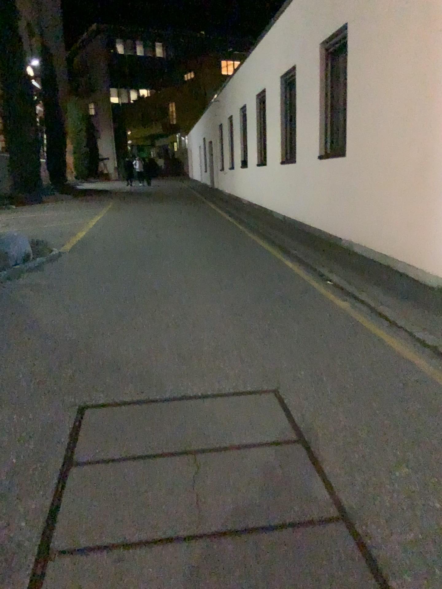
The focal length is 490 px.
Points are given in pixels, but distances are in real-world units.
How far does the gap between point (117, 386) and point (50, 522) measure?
119cm

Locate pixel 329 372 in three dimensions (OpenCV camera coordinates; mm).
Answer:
(724, 562, 3246)

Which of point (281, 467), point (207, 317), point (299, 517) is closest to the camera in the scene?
point (299, 517)

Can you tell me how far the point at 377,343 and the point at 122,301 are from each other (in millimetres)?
2470

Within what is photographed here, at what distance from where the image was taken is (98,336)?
3.96 m

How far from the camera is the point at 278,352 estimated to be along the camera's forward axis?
3.62 meters

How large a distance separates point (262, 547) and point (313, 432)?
0.84m

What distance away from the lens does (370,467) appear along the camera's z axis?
2.25 metres

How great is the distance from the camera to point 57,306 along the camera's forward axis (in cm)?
475

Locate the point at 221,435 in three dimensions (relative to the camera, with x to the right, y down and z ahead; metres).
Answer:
(0.01, 0.76, 2.54)

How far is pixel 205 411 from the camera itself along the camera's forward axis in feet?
9.09

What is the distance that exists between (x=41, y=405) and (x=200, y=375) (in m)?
1.00

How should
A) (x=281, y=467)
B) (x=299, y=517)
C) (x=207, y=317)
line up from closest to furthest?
(x=299, y=517) < (x=281, y=467) < (x=207, y=317)

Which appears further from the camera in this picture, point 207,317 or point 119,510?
point 207,317

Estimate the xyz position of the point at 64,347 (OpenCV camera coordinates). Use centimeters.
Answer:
(-119, 45, 373)

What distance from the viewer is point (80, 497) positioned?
82.2 inches

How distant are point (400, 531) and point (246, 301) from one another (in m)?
3.10

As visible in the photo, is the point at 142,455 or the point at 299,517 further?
the point at 142,455

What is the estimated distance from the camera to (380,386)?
3.04 m

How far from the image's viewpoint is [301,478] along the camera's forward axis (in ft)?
7.16

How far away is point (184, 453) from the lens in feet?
7.83

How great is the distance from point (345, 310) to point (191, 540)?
3.09 m
